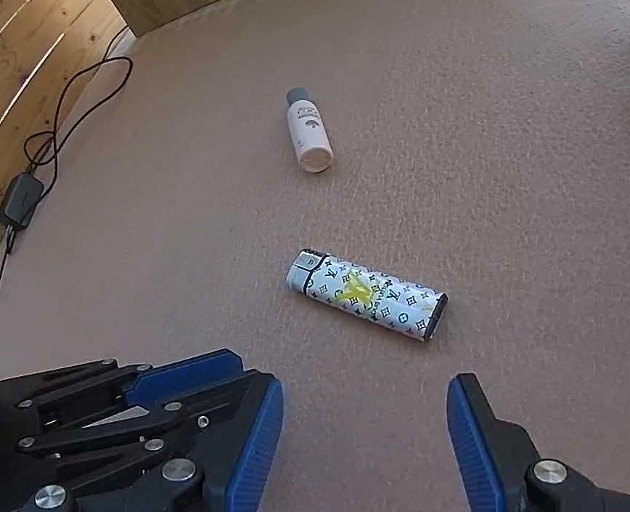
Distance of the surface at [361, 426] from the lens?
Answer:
approx. 0.188 m
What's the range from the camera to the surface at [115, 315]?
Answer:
approx. 0.314 m
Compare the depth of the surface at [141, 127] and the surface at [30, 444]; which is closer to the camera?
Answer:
the surface at [30, 444]
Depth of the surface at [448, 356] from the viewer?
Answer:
approx. 0.183 m
